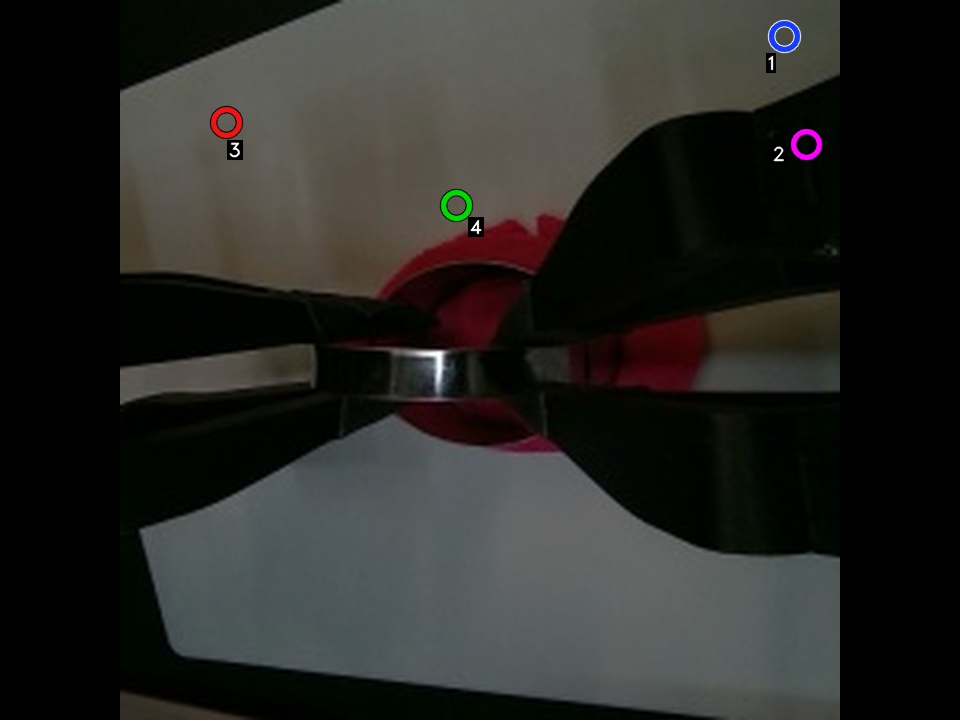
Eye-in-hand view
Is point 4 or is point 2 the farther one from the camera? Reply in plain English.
Ranking point 4 and point 2 by depth, the farther comes out as point 4.
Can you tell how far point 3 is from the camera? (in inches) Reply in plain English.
Point 3 sits 6.9 in from the camera.
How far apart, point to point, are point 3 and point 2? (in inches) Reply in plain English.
Measured in 3D, the distance from point 3 to point 2 is 6.2 in.
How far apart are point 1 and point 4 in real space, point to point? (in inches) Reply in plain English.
In the real scene, point 1 and point 4 are separated by 3.2 in, point to point.
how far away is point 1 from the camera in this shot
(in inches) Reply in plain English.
The camera sees point 1 at a depth of 5.3 in.
